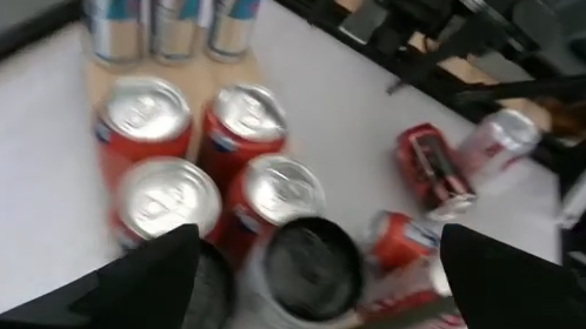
Operator: the depth at the spot at x=255, y=161?
Robot: roughly 24.6 cm
Operator: Could you estimate how far the spot at x=527, y=286 is from the camera?
Robot: roughly 7.4 cm
Operator: depth from camera for the spot at x=543, y=294
Robot: roughly 7.0 cm
Operator: Which of the spot at x=467, y=235 and the spot at x=344, y=64 is at the greater distance from the camera?
Robot: the spot at x=344, y=64
Operator: Find the depth of the spot at x=545, y=136.
Robot: roughly 67.7 cm
Operator: Can you tell how far the spot at x=573, y=54 is from the camera?
Robot: roughly 81.6 cm
